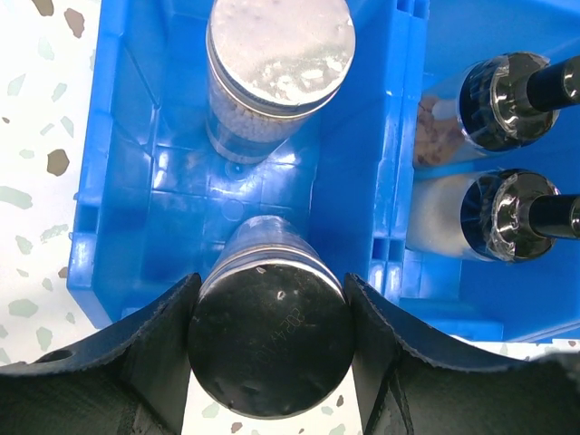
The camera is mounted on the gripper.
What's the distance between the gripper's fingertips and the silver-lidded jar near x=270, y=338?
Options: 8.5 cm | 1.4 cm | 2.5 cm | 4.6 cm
4.6 cm
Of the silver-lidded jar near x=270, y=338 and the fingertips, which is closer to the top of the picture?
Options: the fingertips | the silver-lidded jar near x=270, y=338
the fingertips
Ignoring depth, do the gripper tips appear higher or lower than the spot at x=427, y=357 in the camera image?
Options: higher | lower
higher
